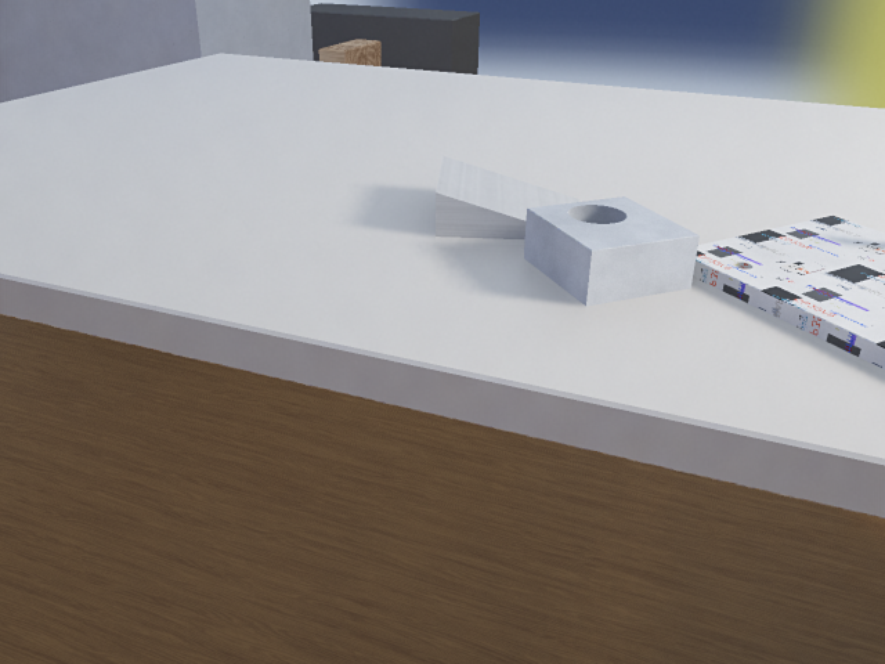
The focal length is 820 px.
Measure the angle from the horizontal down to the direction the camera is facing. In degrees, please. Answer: 27°
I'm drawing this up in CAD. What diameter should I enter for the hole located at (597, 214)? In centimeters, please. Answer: 3.7 centimeters
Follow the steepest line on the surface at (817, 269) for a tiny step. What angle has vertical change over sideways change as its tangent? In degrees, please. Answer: 0°
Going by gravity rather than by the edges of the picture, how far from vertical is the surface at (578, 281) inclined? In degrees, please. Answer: 0°
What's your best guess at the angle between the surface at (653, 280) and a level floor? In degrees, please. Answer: 90°
